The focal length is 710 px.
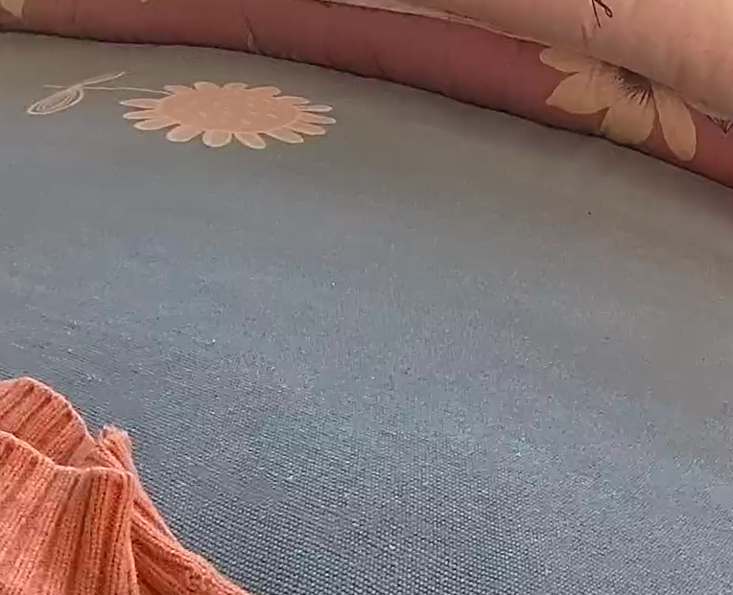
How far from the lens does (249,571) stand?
0.539ft

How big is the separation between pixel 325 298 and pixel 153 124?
0.239 metres

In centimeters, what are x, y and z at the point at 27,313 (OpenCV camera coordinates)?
(-12.8, 0.2, 25.3)

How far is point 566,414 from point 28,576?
17.7 cm

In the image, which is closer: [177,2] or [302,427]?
[302,427]

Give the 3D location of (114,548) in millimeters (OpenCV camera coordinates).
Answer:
(-51, 50, 132)

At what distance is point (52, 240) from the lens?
30.7cm

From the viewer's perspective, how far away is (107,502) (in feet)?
0.450

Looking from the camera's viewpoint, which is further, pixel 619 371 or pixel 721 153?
pixel 721 153

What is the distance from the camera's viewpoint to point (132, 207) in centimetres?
34.0

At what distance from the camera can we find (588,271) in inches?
13.29

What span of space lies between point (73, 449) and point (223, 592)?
1.96 inches

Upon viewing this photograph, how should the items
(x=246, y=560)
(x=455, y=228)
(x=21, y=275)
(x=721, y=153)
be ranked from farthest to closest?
1. (x=721, y=153)
2. (x=455, y=228)
3. (x=21, y=275)
4. (x=246, y=560)

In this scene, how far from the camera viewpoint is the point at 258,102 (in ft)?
1.674

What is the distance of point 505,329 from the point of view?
0.278 m

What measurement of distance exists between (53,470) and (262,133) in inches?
13.50

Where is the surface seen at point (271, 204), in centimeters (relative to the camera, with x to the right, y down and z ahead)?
(-4.6, -4.7, 35.7)

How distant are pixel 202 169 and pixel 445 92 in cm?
28.2

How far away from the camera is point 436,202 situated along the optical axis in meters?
0.383

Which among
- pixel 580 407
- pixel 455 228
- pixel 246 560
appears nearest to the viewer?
pixel 246 560

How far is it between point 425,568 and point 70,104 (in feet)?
1.466

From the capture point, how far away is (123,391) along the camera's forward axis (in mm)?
219
